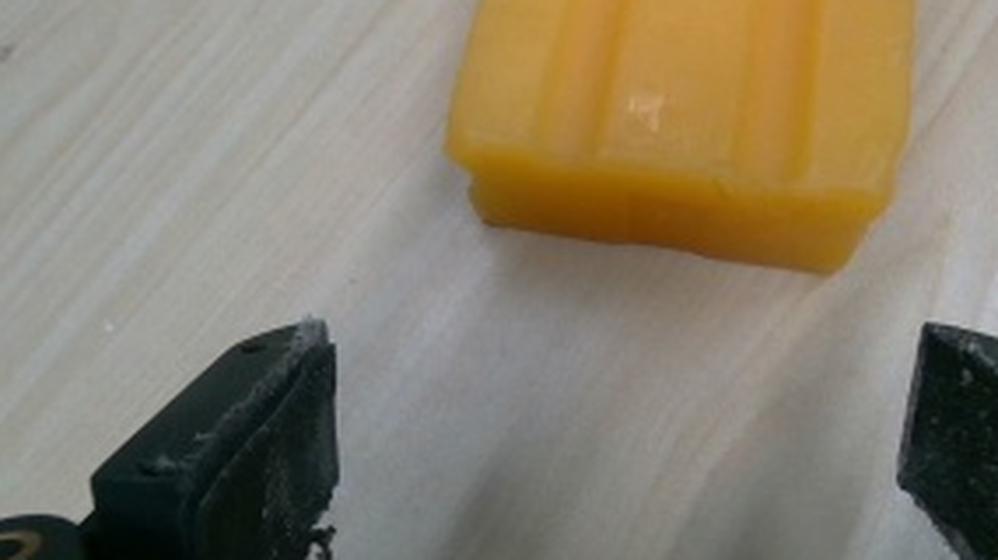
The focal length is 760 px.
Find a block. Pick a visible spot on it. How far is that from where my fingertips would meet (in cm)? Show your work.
Where the fingertips would meet: pixel (618, 369), depth ≈ 11.4 cm
Block: pixel (688, 64), depth ≈ 12.0 cm
Forward = object depth - fingertip depth = 12.0 - 11.4 = 0.6 cm
Right of the fingertips ≈ 1.2 cm
Down from the fingertips ≈ -4.8 cm
Total distance = sqrt(forward^2 + right^2 + down^2) = sqrt(0.6^2 + 1.2^2 + (-4.8)^2) = 5.0 cm
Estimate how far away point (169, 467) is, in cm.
6.4
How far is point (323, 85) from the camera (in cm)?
16.4
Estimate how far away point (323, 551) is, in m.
0.131
